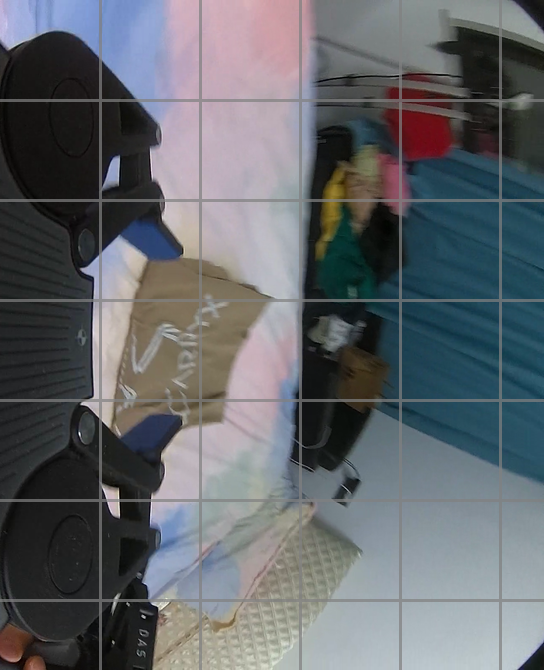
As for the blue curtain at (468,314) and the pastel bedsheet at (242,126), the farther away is the blue curtain.
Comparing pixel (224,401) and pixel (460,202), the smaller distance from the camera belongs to pixel (224,401).
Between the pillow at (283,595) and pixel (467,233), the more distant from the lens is pixel (467,233).
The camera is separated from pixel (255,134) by 433 mm.
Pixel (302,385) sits 1241 mm from the camera.
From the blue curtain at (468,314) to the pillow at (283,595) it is 1573 mm.
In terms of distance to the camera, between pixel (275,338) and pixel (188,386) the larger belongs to pixel (275,338).
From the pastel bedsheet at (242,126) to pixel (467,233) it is 1266 mm.
